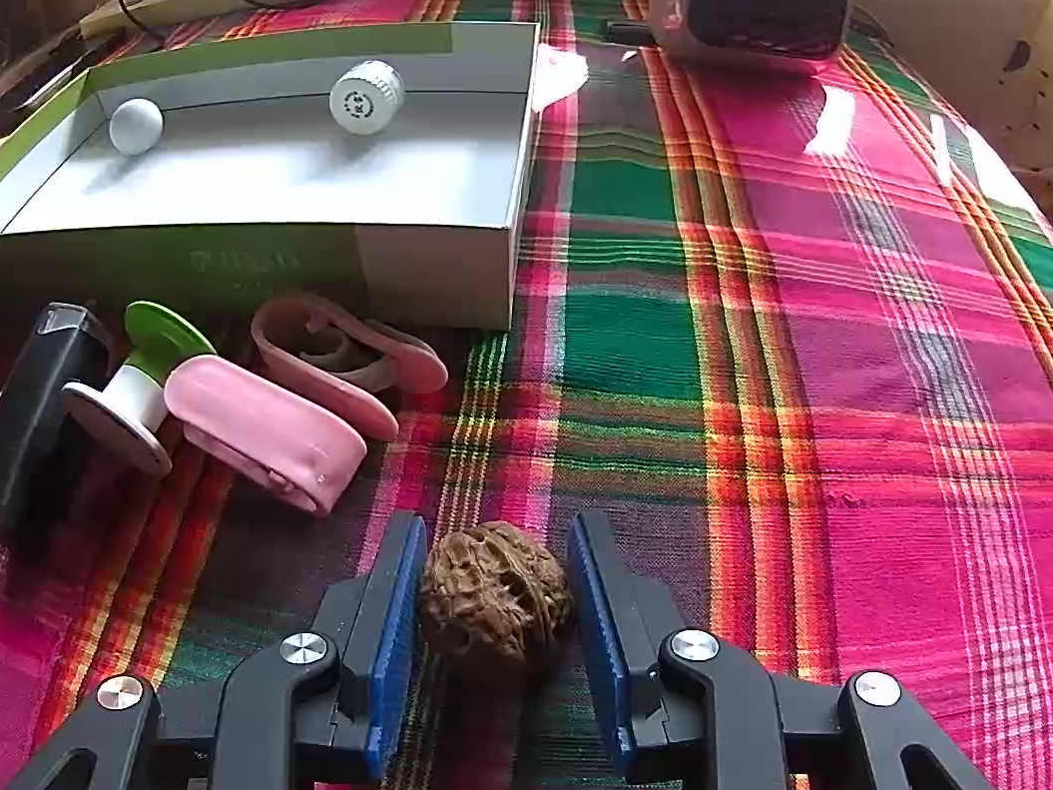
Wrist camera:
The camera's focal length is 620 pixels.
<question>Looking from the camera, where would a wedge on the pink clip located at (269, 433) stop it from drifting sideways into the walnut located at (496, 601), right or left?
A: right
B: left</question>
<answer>A</answer>
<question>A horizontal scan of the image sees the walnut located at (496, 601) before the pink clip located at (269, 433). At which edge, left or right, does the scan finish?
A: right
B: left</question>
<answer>B</answer>
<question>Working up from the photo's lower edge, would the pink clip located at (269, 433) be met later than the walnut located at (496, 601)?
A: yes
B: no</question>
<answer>A</answer>
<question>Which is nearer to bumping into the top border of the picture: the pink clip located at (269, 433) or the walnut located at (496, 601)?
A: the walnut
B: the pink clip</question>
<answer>B</answer>
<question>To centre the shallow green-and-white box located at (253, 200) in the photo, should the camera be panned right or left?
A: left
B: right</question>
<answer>A</answer>
